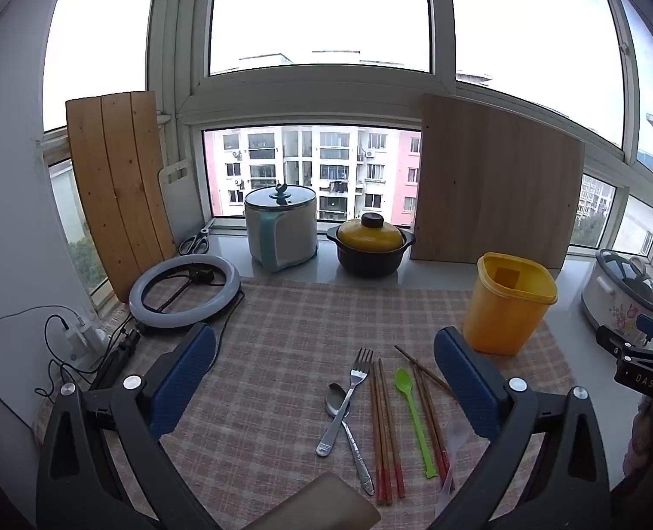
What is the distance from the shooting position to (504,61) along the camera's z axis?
44.7cm

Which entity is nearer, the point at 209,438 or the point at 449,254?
the point at 209,438

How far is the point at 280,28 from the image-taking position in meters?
0.47

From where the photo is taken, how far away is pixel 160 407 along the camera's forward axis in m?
0.06

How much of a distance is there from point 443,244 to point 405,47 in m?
0.52

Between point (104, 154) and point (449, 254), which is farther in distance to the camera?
point (449, 254)

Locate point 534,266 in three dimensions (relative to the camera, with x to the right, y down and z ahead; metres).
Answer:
(0.372, 0.008, 0.368)

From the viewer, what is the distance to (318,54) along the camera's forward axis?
499mm

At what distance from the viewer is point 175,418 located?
0.07m

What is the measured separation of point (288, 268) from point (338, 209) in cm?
25.9

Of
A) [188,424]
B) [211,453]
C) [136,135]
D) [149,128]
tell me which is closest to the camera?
[211,453]

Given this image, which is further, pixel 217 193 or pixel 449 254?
pixel 217 193

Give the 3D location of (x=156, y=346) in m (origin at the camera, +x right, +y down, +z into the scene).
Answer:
(-0.297, 0.148, 0.381)

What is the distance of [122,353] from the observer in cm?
32.7

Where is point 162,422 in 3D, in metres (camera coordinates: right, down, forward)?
(-0.052, 0.052, 0.062)

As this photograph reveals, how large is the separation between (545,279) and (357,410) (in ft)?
1.24

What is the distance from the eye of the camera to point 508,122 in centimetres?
46.8

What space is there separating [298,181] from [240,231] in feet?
0.76

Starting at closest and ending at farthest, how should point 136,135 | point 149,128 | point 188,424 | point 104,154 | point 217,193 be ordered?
point 188,424 < point 104,154 < point 136,135 < point 149,128 < point 217,193

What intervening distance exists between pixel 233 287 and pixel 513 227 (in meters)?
0.70

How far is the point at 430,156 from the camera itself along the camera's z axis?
541 mm

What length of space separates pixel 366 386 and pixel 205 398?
0.23 meters

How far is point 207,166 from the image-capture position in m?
0.71
